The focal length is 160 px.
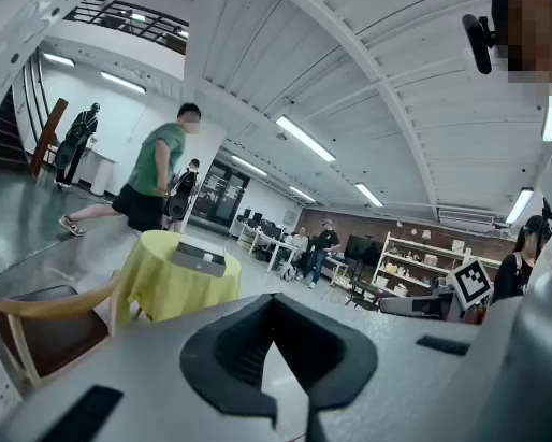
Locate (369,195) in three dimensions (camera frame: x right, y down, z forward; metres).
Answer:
(2.257, -0.600, 3.578)

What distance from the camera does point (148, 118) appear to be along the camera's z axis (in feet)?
8.761

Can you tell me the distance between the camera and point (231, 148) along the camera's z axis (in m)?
4.443

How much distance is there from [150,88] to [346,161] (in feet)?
16.109

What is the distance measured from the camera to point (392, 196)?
394.4 centimetres

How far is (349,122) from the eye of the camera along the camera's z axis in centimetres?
218.7

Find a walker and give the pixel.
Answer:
(156, 173)

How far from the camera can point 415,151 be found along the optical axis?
71.91 inches

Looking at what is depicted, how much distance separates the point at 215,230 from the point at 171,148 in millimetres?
4228

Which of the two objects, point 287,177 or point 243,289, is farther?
point 287,177

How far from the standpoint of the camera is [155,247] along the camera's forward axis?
2.178ft

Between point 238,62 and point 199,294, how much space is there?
274.0cm

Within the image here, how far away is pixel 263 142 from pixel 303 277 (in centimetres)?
366.8

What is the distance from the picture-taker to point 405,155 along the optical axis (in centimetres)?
228.2

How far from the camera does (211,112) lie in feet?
10.264

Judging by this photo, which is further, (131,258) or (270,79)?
(270,79)

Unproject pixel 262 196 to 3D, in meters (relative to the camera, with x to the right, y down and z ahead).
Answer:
(-0.438, -0.813, 5.254)

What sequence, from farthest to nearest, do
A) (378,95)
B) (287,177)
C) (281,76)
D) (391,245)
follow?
(287,177), (391,245), (281,76), (378,95)
